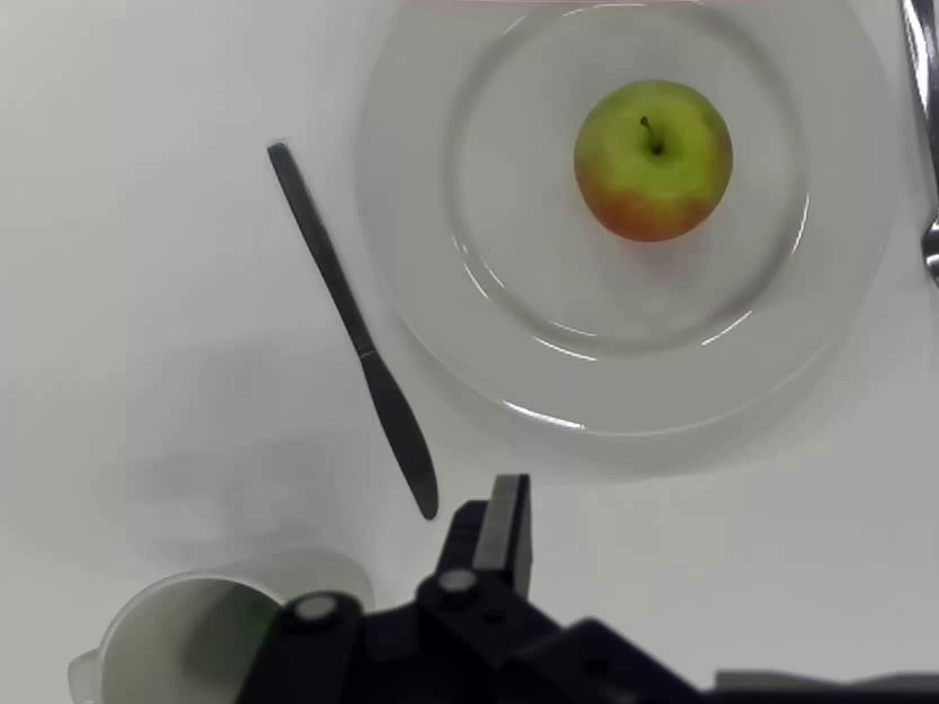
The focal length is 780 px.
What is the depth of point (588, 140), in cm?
32.5
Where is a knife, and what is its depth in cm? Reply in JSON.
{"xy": [393, 409], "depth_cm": 39.4}
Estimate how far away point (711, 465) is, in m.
0.392
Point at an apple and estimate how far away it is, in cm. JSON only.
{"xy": [655, 143], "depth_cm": 31.7}
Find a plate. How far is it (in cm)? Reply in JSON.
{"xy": [624, 338], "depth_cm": 38.1}
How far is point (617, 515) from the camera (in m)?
0.393
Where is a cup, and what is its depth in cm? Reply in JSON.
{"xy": [167, 667], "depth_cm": 32.1}
